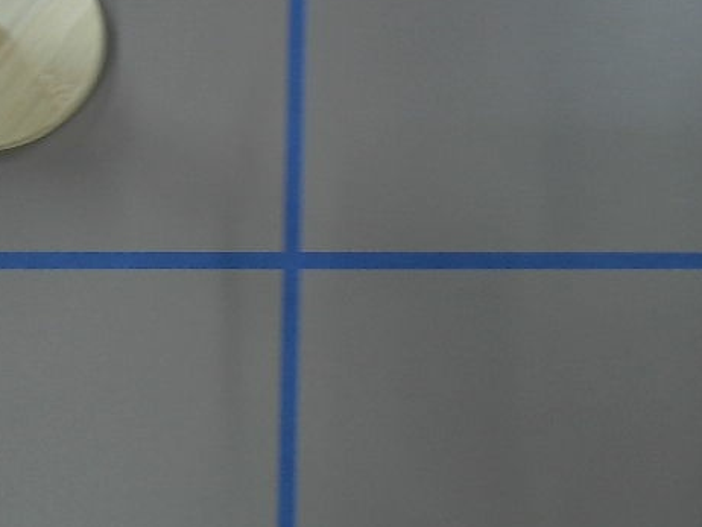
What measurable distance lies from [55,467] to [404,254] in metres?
0.226

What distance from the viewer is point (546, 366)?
1.345ft

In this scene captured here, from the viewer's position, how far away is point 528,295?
16.29 inches

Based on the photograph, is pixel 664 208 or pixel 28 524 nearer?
pixel 28 524

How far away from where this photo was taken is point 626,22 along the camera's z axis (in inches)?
17.24

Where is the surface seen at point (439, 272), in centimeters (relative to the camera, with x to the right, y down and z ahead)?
(5.1, 0.5, 41.1)

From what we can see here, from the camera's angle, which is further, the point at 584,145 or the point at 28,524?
the point at 584,145

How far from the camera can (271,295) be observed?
40.0 centimetres

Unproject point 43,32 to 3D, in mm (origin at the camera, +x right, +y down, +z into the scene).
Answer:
(-173, -130, 392)

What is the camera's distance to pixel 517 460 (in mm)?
402

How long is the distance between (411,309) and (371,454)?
8.5 cm

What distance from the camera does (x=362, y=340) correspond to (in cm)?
40.2

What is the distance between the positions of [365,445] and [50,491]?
0.566ft

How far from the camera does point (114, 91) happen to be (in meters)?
0.405

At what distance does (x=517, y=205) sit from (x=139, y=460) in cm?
25.9

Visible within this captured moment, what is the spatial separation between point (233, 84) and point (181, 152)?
1.99 inches

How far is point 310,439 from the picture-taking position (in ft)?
1.290

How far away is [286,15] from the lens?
1.375ft

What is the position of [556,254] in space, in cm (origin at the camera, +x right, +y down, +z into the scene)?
(12.0, -0.5, 41.8)

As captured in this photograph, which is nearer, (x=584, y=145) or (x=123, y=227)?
(x=123, y=227)

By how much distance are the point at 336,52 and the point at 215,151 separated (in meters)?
0.093
